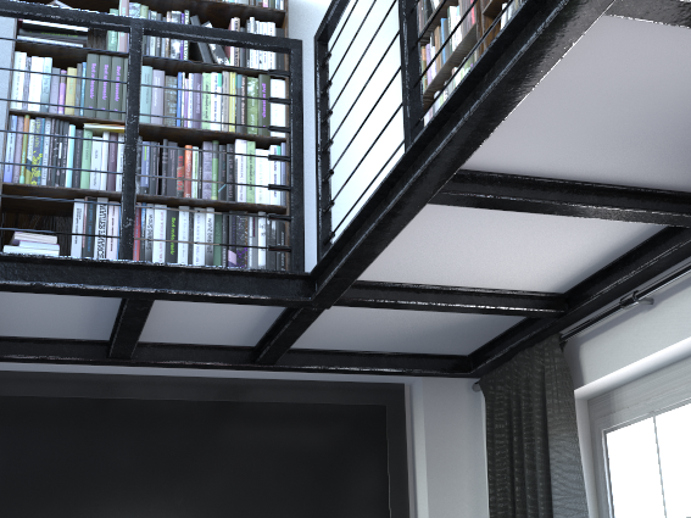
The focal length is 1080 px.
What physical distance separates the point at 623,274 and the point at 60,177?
2025 millimetres

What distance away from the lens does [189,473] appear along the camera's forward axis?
13.5ft

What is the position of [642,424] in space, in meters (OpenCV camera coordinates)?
(0.97, 0.54, 3.47)

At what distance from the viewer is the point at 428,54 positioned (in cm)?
456

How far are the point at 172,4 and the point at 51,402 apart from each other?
5.31 ft

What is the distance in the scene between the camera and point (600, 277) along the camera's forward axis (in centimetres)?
341

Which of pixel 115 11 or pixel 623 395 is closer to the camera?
pixel 623 395

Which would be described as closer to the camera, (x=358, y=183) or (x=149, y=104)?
(x=149, y=104)

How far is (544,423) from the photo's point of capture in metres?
3.62

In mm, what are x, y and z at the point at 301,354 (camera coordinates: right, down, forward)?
(-168, 369, 4215)

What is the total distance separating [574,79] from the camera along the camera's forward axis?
7.13ft

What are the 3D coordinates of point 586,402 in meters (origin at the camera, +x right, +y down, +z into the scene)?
(0.86, 0.51, 3.81)

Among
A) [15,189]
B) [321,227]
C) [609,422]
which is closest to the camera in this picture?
[321,227]

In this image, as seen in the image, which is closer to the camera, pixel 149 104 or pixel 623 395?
pixel 623 395

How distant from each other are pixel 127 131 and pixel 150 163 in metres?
0.69

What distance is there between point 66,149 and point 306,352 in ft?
3.85

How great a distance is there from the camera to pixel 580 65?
6.94 ft

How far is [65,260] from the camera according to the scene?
3172 millimetres

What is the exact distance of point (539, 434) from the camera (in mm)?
3611

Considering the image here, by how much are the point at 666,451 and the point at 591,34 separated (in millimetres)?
1757

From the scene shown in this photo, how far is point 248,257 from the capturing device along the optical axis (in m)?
4.07

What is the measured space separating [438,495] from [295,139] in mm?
1588

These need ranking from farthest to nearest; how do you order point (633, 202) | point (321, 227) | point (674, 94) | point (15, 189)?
point (15, 189) > point (321, 227) > point (633, 202) > point (674, 94)
